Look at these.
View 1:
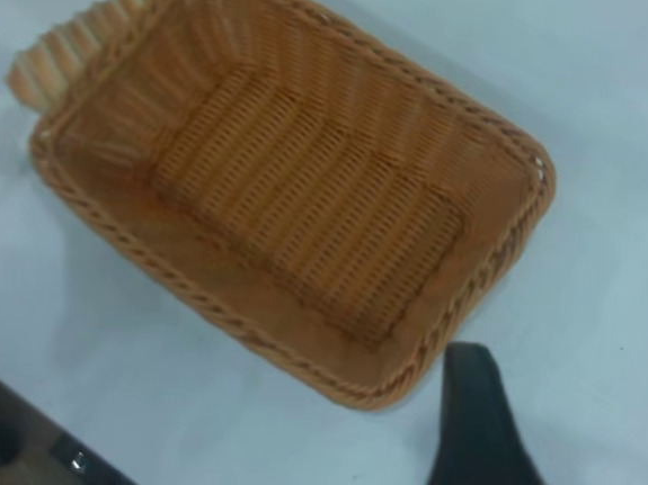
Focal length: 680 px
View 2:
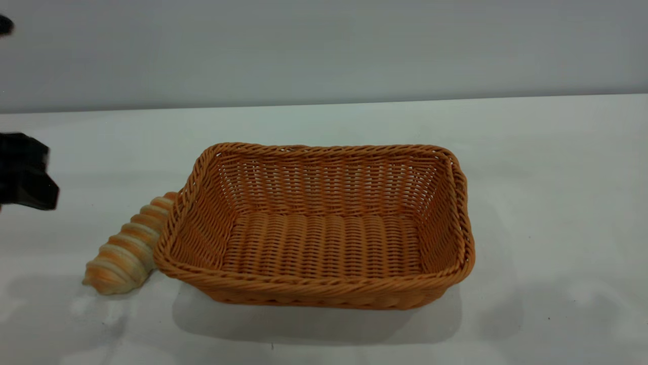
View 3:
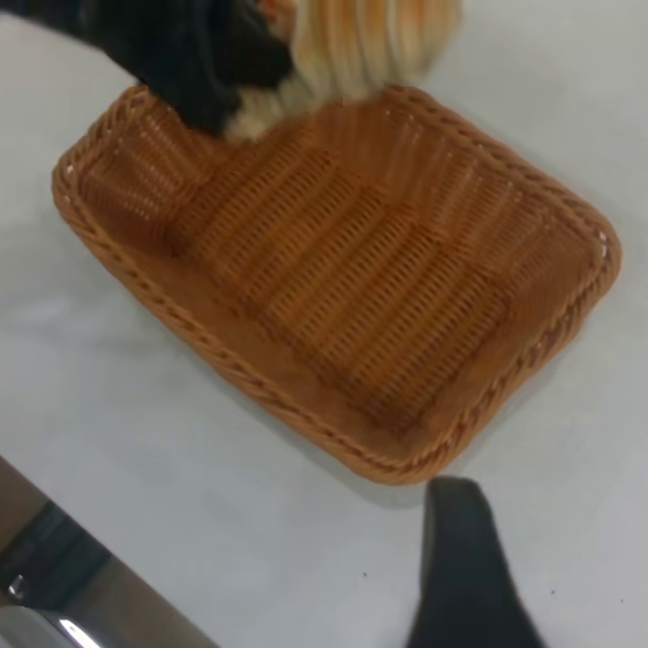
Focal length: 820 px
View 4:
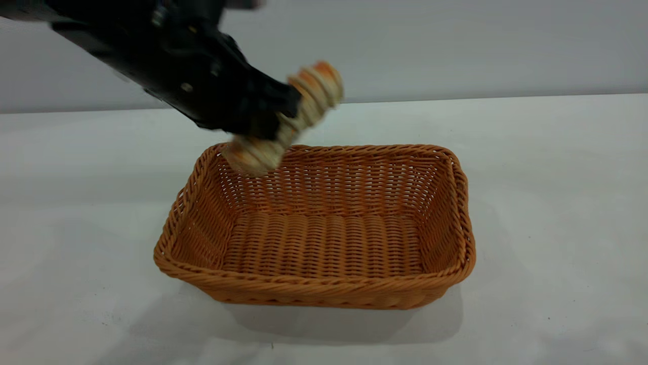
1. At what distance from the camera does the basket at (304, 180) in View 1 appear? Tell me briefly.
Along the camera's viewing axis, the basket at (304, 180) in View 1 is 20.0 inches out.
